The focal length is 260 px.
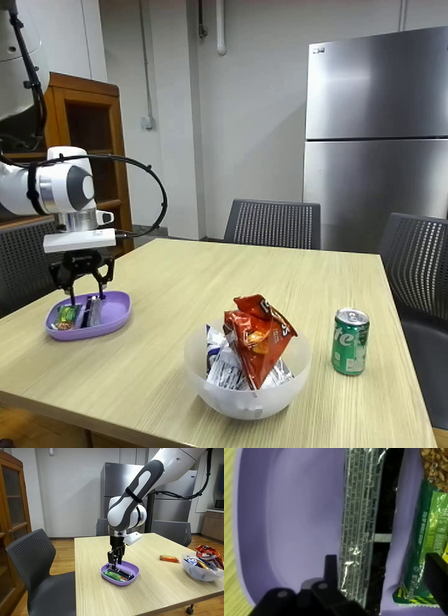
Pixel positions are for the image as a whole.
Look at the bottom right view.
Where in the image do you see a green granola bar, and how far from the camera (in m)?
(446, 511), 0.176 m

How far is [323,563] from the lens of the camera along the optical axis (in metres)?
0.211

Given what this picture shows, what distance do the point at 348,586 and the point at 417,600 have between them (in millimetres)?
57

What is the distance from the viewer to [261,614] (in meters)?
0.099

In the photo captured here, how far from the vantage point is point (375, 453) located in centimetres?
16.9

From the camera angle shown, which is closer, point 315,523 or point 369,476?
point 369,476

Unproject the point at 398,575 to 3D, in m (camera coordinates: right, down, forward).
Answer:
(0.051, 0.036, 0.213)

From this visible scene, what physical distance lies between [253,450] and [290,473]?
32 mm

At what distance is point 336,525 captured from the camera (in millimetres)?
203

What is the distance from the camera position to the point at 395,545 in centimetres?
20.7

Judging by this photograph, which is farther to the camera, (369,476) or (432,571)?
(369,476)

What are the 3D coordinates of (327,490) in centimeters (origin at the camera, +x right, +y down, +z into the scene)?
(-0.7, -3.1, 19.5)

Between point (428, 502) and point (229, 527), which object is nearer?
point (428, 502)

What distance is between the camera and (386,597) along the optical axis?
219mm

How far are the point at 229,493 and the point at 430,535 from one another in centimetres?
15.1

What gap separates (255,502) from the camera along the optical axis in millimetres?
187

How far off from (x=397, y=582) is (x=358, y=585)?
1.62 inches

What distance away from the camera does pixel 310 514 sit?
0.657 ft

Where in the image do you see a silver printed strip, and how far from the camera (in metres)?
(362,505), 0.176 metres

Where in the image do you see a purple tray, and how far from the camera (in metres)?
(304, 505), 0.198 metres
